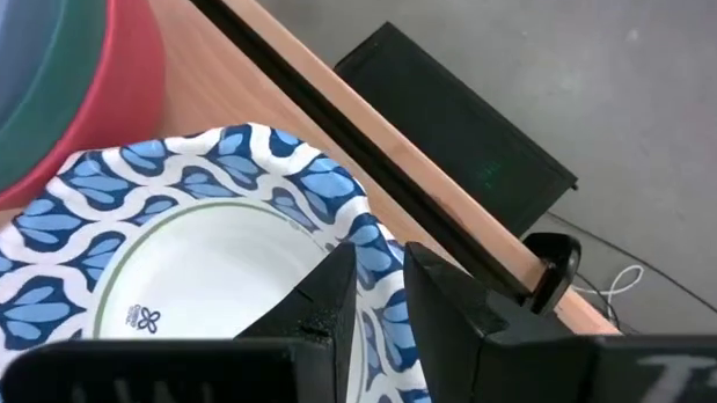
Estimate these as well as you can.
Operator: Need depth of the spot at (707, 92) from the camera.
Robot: 1.029 m.
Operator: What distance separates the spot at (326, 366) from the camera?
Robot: 0.056 m.
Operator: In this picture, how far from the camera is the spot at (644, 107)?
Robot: 1.048 m.
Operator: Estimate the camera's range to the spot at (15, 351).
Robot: 0.158 m.
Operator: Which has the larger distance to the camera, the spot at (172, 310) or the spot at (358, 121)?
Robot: The spot at (358, 121).
